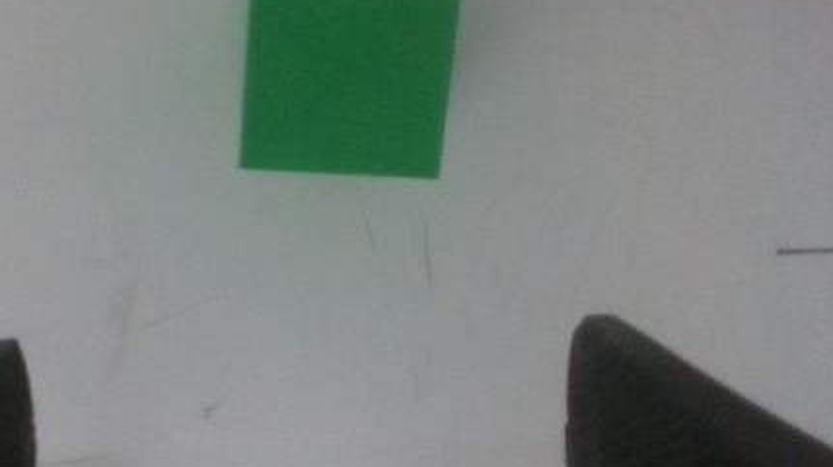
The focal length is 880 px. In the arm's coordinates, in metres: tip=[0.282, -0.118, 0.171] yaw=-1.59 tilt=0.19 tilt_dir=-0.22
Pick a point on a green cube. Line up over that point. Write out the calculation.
Green cube: at (351, 71)
Spot straight below the gripper: (278, 180)
Gap right in the image ~ 0.017 m
Gap up in the image ~ 0.034 m
Image right, in the arm's axes = (cos(yaw), sin(yaw)) = (cos(-1.59), sin(-1.59)) = (-0.019, -1.000)
Image up, in the arm's axes = (-sin(yaw), cos(yaw)) = (1.000, -0.019)
Move = gap right * image right + gap up * image up = 0.017 * (-0.019, -1.000) + 0.034 * (1.000, -0.019) = (0.034, -0.018) m
Target = tip + move = (0.282, -0.118) + (0.034, -0.018) = (0.316, -0.136) m
Length of the move = sqrt(0.034**2 + (-0.018)**2) = 0.038 m
Lined up already (within 0.02 m)? 0.038 >= 0.02, so no
